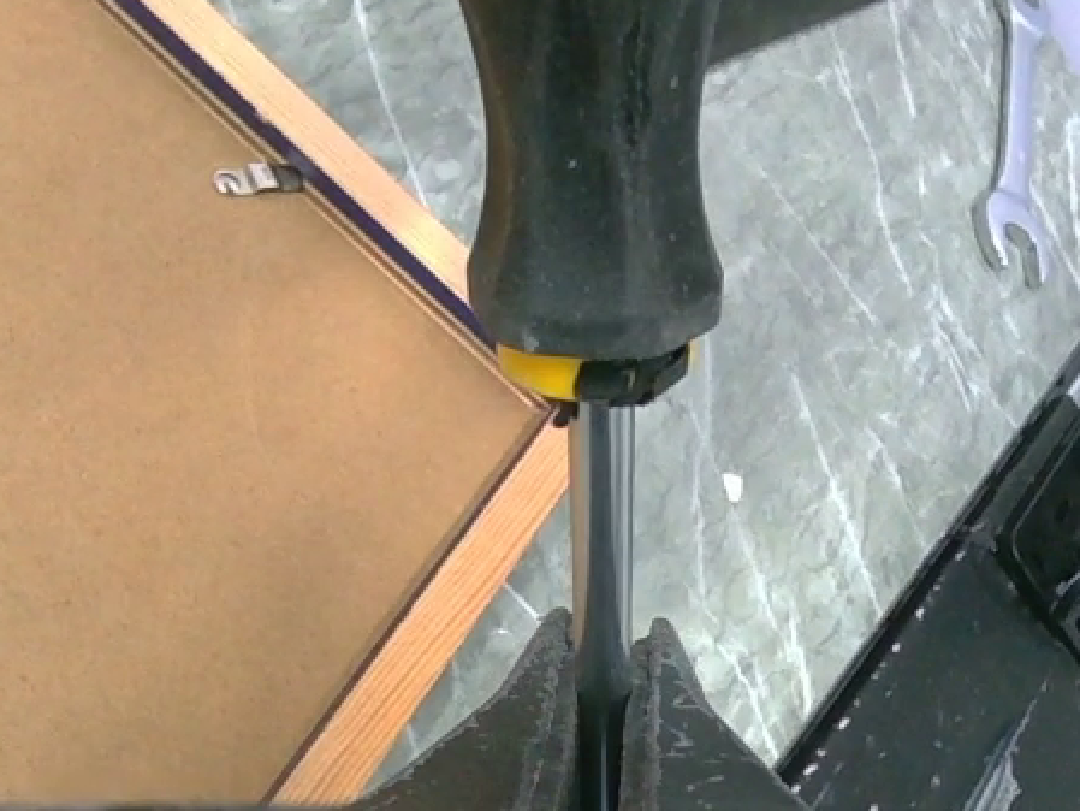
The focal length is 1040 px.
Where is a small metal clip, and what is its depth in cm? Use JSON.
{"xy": [265, 176], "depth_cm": 26.6}
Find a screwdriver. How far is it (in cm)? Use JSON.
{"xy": [585, 1], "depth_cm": 6.9}
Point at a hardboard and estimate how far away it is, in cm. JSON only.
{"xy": [82, 436], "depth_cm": 22.3}
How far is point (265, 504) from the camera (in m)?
0.243
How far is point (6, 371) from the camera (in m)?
0.218
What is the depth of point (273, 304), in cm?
25.8
